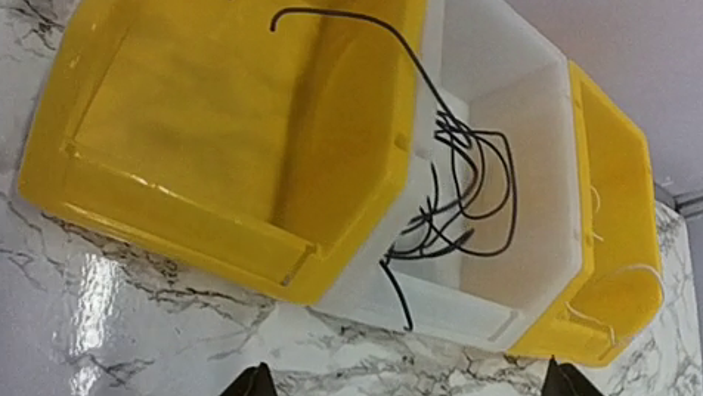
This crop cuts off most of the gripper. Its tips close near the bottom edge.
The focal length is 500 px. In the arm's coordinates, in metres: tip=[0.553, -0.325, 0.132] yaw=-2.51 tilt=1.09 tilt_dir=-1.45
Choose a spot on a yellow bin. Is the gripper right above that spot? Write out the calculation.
Yellow bin: at (220, 142)
Where the gripper would land: (202, 368)
Offset right in the picture ≈ -0.003 m
Offset up in the picture ≈ 0.099 m
Picture right, in the arm's axes = (cos(yaw), sin(yaw)) = (cos(-2.51), sin(-2.51)) = (-0.807, -0.590)
Picture up, in the arm's axes = (-sin(yaw), cos(yaw)) = (0.590, -0.807)
Move = offset right × picture right + offset up × picture up = -0.003 × (-0.807, -0.590) + 0.099 × (0.590, -0.807) = (0.061, -0.078) m
Target = tip + move = (0.553, -0.325) + (0.061, -0.078) = (0.614, -0.403) m
Length of the move = √(0.061² + (-0.078)²) = 0.099 m
Lined up (within 0.02 m)? 0.099 ≥ 0.02, so no
